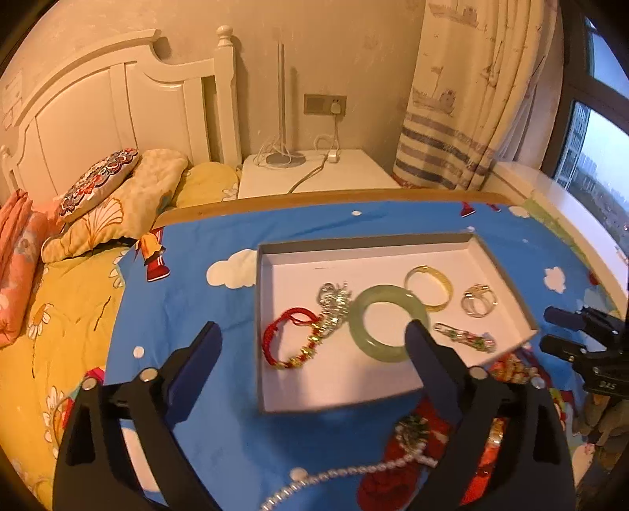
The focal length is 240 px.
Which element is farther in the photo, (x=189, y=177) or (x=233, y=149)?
(x=233, y=149)

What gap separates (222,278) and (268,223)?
0.10 m

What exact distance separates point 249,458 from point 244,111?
3.326 ft

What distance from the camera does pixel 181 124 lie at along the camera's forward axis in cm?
72.9

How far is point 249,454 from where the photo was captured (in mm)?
132

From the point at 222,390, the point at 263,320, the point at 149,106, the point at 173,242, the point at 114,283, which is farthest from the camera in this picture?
the point at 149,106

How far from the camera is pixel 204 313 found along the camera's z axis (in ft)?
0.72

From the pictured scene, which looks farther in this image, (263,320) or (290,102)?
(290,102)

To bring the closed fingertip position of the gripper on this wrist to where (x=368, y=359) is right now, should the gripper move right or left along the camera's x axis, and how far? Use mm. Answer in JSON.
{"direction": "right", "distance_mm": 48}

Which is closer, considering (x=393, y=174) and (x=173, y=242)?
(x=173, y=242)

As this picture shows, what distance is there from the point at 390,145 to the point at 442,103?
42.4 cm

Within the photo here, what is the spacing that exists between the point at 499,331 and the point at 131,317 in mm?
410

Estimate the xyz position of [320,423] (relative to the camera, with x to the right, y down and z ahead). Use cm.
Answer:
(0.6, 12.6, 15.6)

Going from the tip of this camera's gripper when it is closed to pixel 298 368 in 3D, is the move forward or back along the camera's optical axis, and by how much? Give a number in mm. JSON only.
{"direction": "forward", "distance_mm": 57}

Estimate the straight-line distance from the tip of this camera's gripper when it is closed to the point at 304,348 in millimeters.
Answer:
77

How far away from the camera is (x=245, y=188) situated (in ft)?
2.36

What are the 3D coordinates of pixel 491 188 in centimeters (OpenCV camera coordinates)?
(52.4, -20.8, 55.1)

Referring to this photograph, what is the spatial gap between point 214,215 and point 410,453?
1.221 ft

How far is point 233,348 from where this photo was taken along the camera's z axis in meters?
0.20

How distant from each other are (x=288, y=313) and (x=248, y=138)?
2.917 ft

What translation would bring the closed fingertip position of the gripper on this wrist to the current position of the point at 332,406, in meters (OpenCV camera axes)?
(0.015, 0.081, 0.035)

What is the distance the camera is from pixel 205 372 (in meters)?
0.09

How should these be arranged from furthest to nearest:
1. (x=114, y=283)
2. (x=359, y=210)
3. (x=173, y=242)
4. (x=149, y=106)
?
(x=149, y=106) > (x=114, y=283) > (x=359, y=210) > (x=173, y=242)

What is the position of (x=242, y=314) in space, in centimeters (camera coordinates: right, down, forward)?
(-6.8, 5.3, 22.3)

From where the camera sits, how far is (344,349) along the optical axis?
0.20 m

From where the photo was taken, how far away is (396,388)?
17.5 cm

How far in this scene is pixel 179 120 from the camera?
71.5 centimetres
